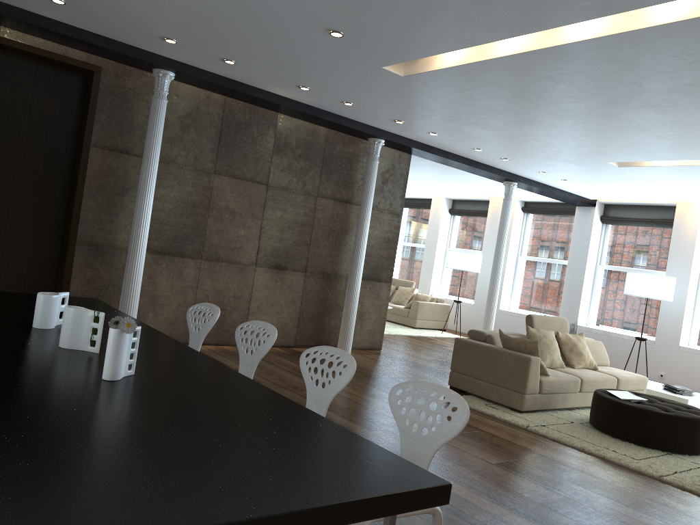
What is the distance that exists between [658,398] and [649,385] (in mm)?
2299

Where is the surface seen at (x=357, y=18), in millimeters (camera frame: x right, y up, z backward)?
(51, 1753, -4348)

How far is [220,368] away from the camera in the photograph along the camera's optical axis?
2639mm

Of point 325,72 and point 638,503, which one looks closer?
point 638,503

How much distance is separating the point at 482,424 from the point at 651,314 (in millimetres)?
6609

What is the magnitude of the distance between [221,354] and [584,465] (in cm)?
390

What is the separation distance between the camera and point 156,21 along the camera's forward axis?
200 inches

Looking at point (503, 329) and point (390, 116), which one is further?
point (503, 329)

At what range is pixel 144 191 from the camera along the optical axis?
623cm

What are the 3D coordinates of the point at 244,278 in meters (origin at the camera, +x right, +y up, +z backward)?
(-1.28, -0.20, -7.37)

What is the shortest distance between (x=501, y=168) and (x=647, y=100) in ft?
13.9

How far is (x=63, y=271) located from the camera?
6146 mm

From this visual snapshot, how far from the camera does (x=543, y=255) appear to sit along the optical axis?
40.7 feet

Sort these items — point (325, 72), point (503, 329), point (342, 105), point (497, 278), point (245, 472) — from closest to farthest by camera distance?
point (245, 472)
point (325, 72)
point (342, 105)
point (497, 278)
point (503, 329)

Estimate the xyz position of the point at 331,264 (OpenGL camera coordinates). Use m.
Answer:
(-0.25, -0.02, -8.16)

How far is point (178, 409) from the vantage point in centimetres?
195

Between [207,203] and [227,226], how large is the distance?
1.23 ft

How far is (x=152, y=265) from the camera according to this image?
6.66 m

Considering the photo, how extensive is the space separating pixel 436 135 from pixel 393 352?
320 centimetres

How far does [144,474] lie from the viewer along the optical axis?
140 centimetres

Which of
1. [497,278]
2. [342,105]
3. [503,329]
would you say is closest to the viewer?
[342,105]

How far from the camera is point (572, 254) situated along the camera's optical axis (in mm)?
11506

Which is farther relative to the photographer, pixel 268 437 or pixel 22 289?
pixel 22 289
